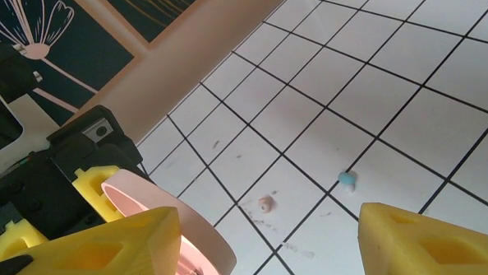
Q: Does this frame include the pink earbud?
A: Yes.
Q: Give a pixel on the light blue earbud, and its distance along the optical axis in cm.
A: (347,181), 40.9 centimeters
